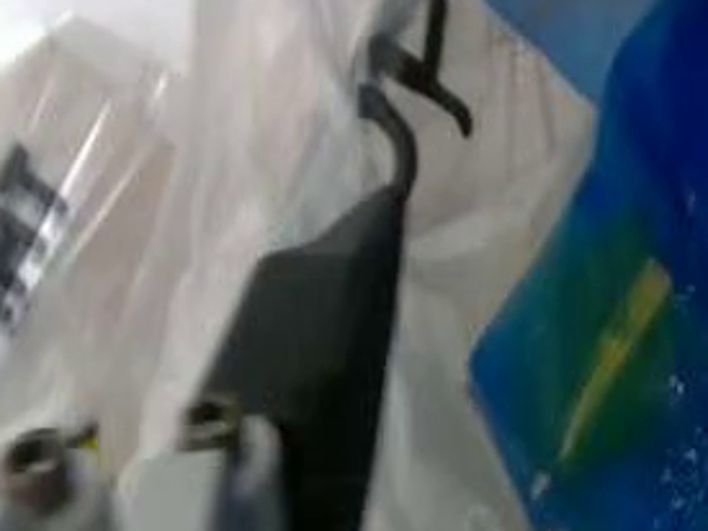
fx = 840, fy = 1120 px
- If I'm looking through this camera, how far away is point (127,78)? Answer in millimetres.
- 465 millimetres
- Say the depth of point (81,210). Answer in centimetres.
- 44.9 centimetres
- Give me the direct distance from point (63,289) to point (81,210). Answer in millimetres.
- 31 millimetres
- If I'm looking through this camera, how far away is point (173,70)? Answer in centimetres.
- 50.6 centimetres
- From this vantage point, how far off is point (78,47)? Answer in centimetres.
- 48.7 centimetres
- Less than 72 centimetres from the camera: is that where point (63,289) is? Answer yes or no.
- yes
